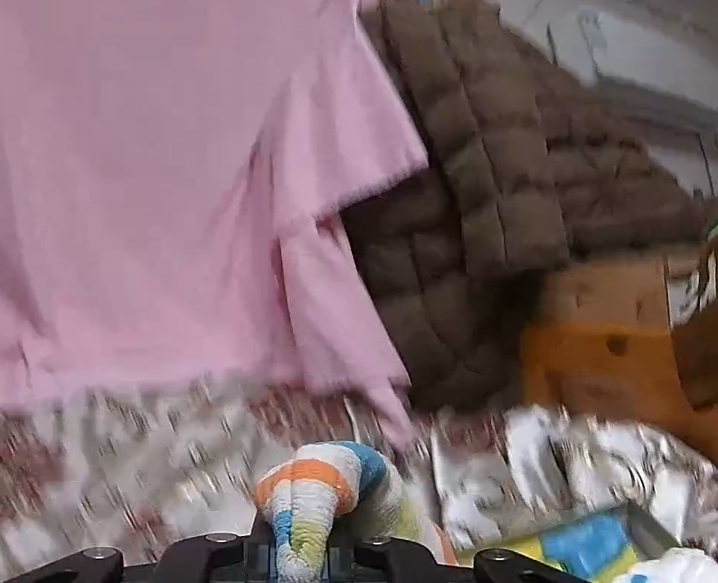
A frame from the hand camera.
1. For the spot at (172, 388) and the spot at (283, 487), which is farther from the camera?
The spot at (172, 388).
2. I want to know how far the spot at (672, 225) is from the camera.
Around 691 mm.
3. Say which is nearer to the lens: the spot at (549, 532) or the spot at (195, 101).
Should be the spot at (549, 532).
